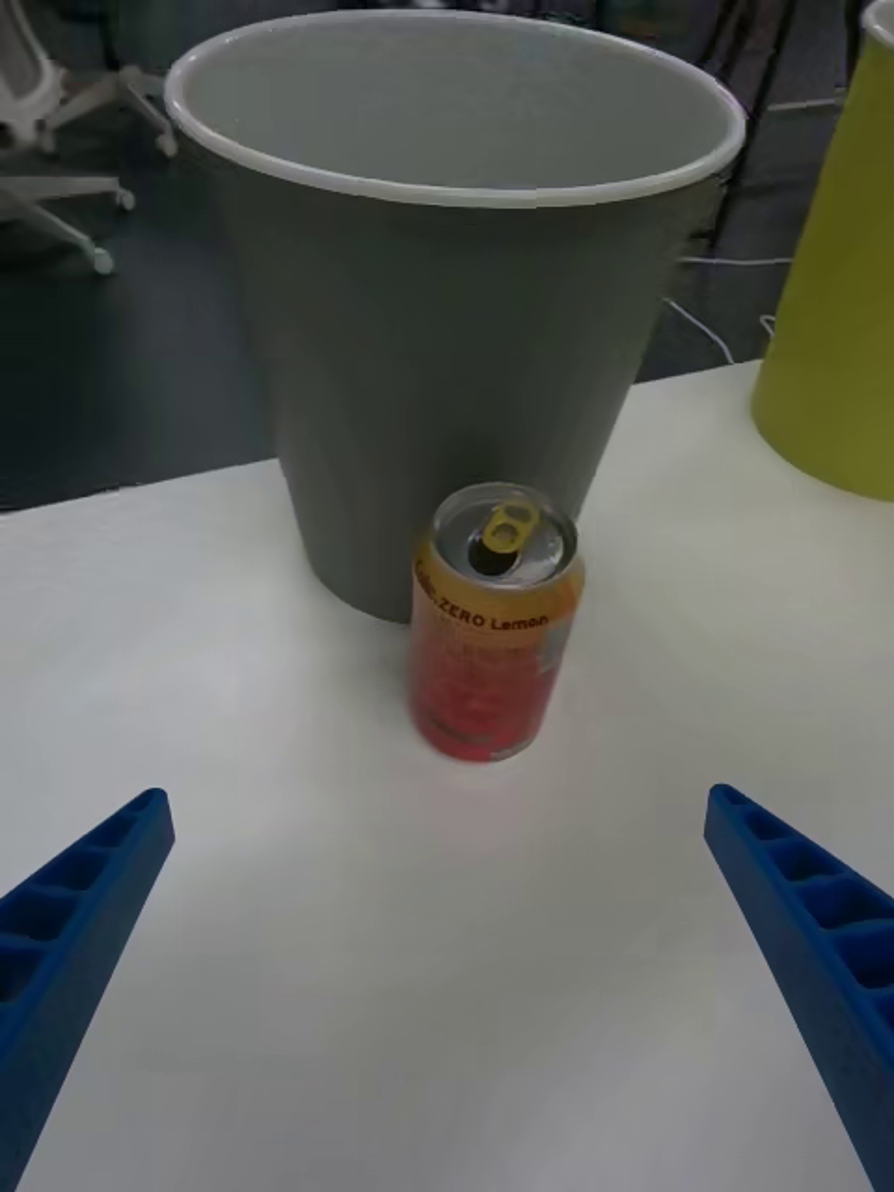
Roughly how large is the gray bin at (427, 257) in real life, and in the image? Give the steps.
Real size ≈ 23.4 cm
Edges: (424, 11), (579, 507)
Apparent size = √((579 − 424)² + (507 − 11)²) = 520 px
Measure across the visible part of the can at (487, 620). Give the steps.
Real size ≈ 5.9 cm
Edges: (414, 599), (564, 643)
Apparent size = √((564 − 414)² + (643 − 599)²) = 156 px
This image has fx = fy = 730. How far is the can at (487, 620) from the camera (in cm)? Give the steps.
Distance from the camera = focal length × real size ÷ apparent size = 730 × 5.9 ÷ 156 = 27.6 cm
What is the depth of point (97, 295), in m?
1.891
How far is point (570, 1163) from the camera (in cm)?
25.0
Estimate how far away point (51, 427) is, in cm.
155.4
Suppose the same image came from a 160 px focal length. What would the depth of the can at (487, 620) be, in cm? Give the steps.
Distance from the camera = focal length × real size ÷ apparent size = 160 × 5.9 ÷ 156 = 6.1 cm
